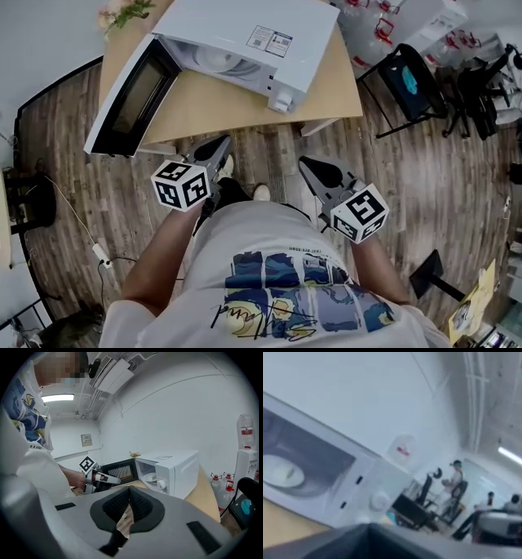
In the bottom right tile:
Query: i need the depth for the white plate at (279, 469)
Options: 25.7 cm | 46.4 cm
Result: 25.7 cm
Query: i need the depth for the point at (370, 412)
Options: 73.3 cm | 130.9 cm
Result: 130.9 cm
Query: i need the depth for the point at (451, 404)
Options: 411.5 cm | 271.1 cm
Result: 271.1 cm
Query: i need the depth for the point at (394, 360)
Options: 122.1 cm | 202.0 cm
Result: 122.1 cm
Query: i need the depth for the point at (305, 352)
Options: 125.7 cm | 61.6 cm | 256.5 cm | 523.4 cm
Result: 61.6 cm
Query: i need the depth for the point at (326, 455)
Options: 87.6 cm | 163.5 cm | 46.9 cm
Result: 46.9 cm
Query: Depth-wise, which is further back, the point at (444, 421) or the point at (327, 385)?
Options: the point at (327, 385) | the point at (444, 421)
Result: the point at (444, 421)
